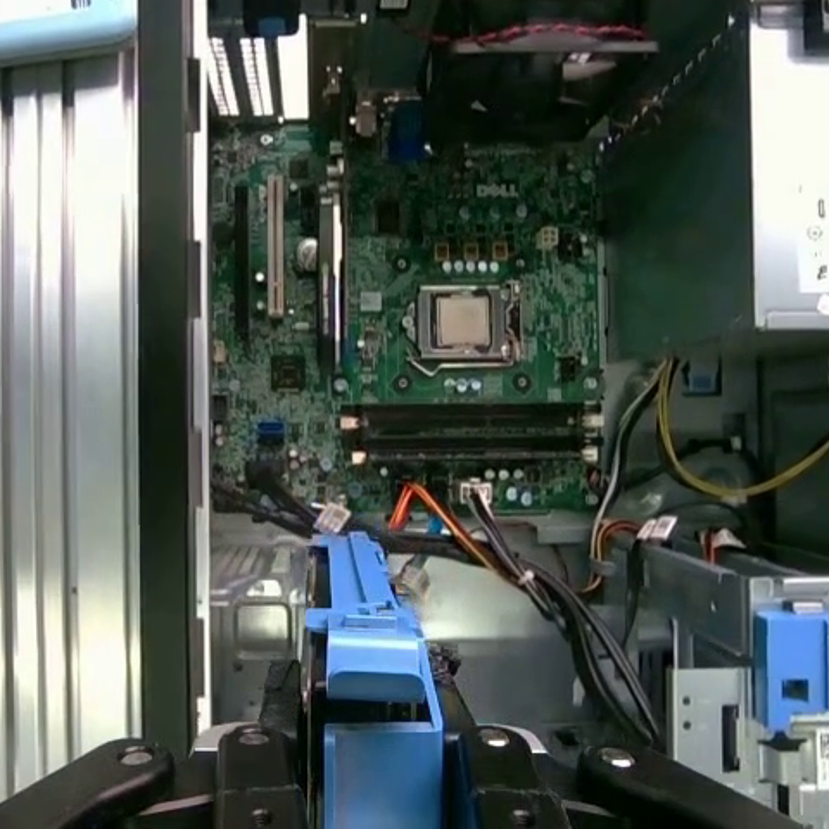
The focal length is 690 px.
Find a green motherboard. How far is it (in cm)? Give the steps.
Position in the image: (425, 289)
Endpoints: (406, 161), (406, 477)
Apparent size = 477 − 161 = 316 px
Actual size ≈ 19.8 cm
Depth = focal length × actual size / apparent size = 690 × 19.8 / 316 = 43.2 cm
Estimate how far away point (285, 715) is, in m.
0.12
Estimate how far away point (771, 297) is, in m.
0.29
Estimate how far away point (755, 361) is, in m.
0.43
